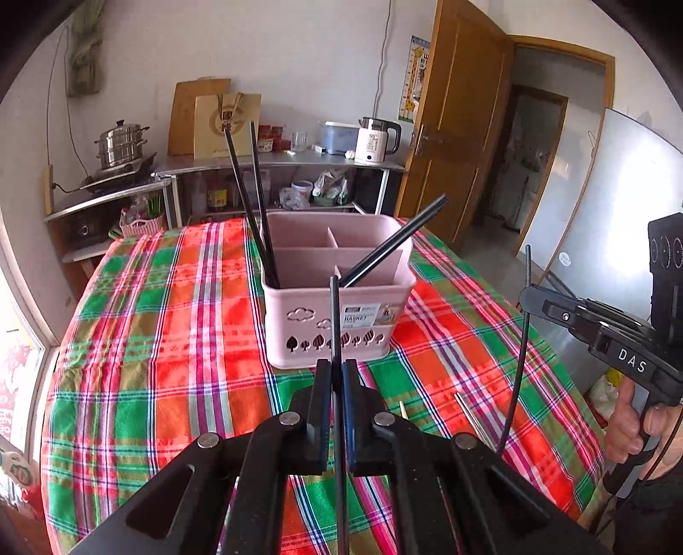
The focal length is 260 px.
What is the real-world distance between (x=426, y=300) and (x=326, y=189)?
1.259 metres

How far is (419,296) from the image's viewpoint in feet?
1.360

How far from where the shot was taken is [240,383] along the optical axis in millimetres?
252

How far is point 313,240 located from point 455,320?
247 mm

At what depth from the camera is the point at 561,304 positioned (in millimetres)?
128

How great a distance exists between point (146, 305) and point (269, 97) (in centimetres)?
138.3

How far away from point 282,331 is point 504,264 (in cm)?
269.3

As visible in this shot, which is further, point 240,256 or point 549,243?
point 549,243

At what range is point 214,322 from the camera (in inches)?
12.12

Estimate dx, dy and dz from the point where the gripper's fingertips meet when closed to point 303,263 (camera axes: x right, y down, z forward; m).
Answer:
(-0.034, -0.069, 0.124)

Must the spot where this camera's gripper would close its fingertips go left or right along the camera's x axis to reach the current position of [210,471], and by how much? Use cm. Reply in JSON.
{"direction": "left", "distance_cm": 3.4}

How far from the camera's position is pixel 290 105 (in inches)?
46.28

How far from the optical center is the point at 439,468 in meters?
0.062

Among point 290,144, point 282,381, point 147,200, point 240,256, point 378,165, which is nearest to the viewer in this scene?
point 282,381

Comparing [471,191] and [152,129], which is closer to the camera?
[152,129]

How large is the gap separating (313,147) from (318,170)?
0.479 feet

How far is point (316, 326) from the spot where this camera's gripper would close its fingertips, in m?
0.126

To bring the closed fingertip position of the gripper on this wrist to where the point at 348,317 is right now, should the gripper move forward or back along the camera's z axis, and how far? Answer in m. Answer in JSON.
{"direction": "forward", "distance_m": 0.125}

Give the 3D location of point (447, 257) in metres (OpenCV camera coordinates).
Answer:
(0.239, -0.092, 0.539)

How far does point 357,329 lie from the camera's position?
0.894 ft

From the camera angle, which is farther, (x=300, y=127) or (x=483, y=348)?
(x=300, y=127)

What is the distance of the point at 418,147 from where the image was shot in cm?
116.0

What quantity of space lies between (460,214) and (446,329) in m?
1.645

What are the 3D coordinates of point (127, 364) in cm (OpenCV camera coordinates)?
(-25.2, 7.9, 23.1)

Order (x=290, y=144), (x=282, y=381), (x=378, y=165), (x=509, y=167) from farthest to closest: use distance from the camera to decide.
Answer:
1. (x=509, y=167)
2. (x=290, y=144)
3. (x=378, y=165)
4. (x=282, y=381)

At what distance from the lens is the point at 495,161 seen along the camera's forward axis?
8.170ft

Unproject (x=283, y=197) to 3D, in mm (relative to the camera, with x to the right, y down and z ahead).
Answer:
(-318, -586, 1410)
